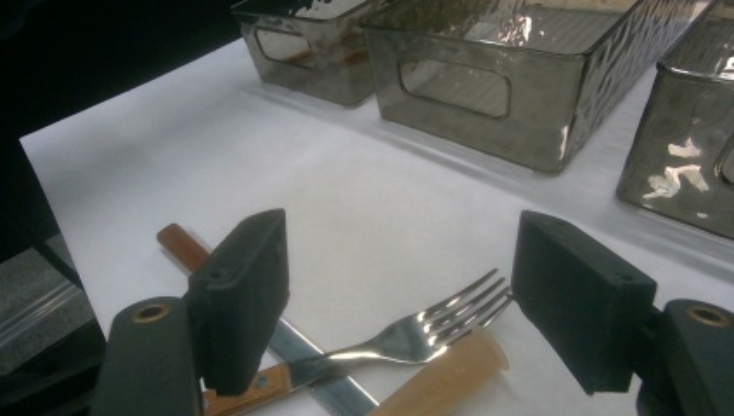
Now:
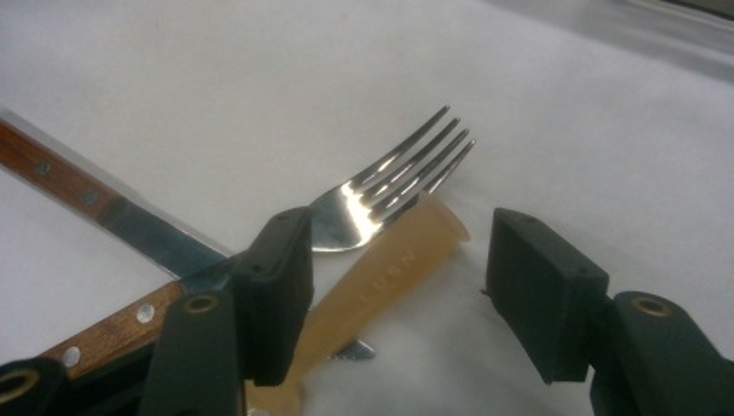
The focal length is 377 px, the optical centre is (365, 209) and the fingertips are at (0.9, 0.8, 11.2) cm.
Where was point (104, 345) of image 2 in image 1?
[226, 401]
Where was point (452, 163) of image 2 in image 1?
[498, 309]
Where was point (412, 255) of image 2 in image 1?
[464, 369]
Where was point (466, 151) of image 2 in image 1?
[509, 300]
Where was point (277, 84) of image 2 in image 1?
[376, 238]
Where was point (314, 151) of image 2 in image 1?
[398, 287]
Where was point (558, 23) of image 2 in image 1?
[585, 221]
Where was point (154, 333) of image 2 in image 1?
[265, 399]
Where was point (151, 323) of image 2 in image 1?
[264, 389]
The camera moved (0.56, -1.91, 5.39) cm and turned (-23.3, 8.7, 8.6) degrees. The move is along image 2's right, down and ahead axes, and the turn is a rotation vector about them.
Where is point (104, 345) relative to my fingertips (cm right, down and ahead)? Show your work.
In image 1: (226, 401)
Lens distortion: small
With the camera's turn undone = (226, 401) rotated by (23.3, -8.7, -8.6) degrees = (196, 260)
Parallax in x = 196 - 104 = 92 px
Pixels from centre = 196 - 365 = -169 px
Depth = (focal length * move right - pixels from centre * move ahead) / parallax = (377 * 0.56 - (-169) * 5.39) / 92 = (211.12 - (-910.91)) / 92 = 1122.03 / 92 = 12.2 cm
Right of the camera = (x - centre x) * depth / focal length = (104 - 365) * 12.2 / 377 = -8.4 cm
Down from the camera = (y - centre y) * depth / focal length = (345 - 209) * 12.2 / 377 = 4.4 cm
Offset = (right, down, depth) - fingertips = (-8.4, 4.4, 12.2) - (0.9, 0.8, 11.2) = (-9.3, 3.6, 1.0) cm
Between the fingers? no
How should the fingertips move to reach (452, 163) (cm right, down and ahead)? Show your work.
In image 1: (498, 309)
Lens distortion: small
With the camera's turn undone = (498, 309) rotated by (23.3, -8.7, -8.6) degrees = (436, 137)
Parallax in y = 137 - 163 = -26 px
Pixels from centre = 137 - 209 = -72 px
Depth = (focal length * move down - pixels from centre * move ahead) / parallax = (377 * (-1.91) - (-72) * 5.39) / (-26) = (-720.07 - (-388.08)) / (-26) = -331.99 / (-26) = 12.8 cm
Right of the camera = (x - centre x) * depth / focal length = (452 - 365) * 12.8 / 377 = 3.0 cm
Down from the camera = (y - centre y) * depth / focal length = (163 - 209) * 12.8 / 377 = -1.6 cm
Offset = (right, down, depth) - fingertips = (3.0, -1.6, 12.8) - (0.9, 0.8, 11.2) = (2.1, -2.4, 1.6) cm
Between the fingers? no
